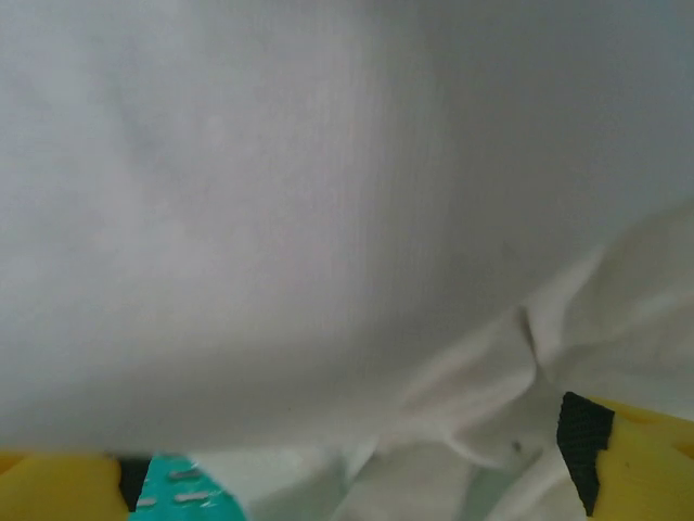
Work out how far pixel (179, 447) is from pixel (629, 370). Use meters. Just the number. 0.127
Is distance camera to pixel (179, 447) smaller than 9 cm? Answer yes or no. no
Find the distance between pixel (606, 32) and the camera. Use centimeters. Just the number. 9.8
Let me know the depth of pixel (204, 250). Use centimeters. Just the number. 10.5
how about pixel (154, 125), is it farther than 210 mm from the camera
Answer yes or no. no
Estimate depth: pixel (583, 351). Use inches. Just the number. 4.7
